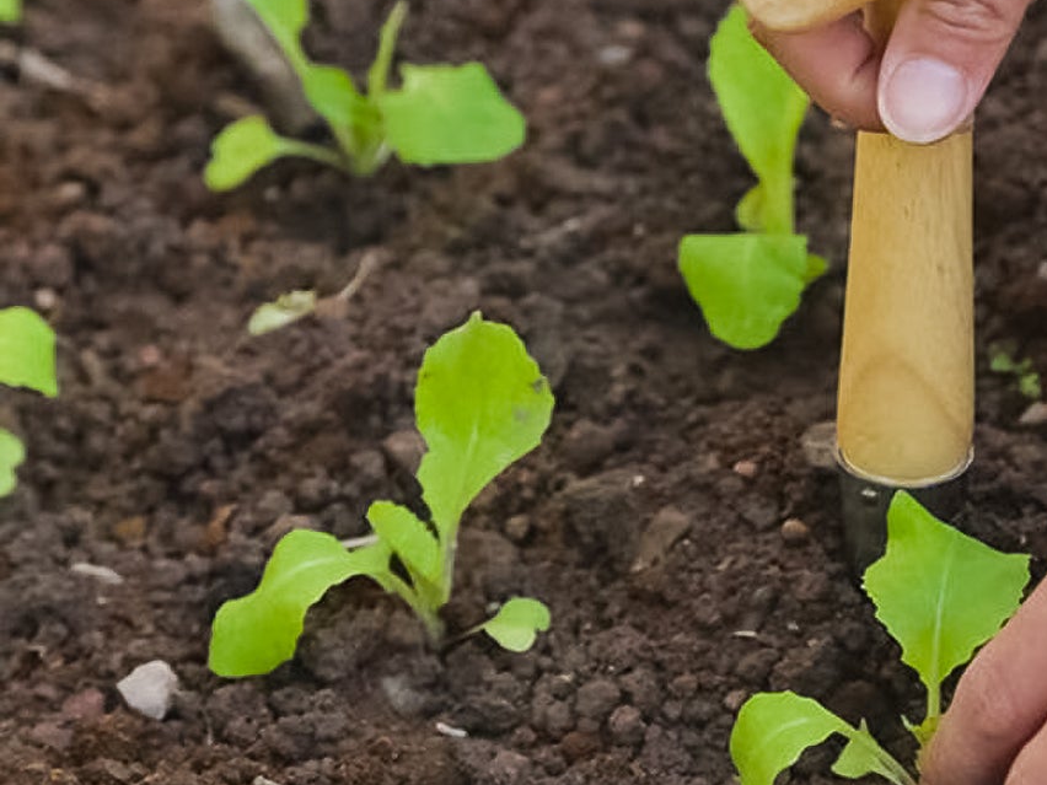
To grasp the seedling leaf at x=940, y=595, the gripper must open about 3 cm.
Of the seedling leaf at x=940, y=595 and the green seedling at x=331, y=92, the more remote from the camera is the green seedling.
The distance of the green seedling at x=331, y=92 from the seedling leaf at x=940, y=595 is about 25 cm.
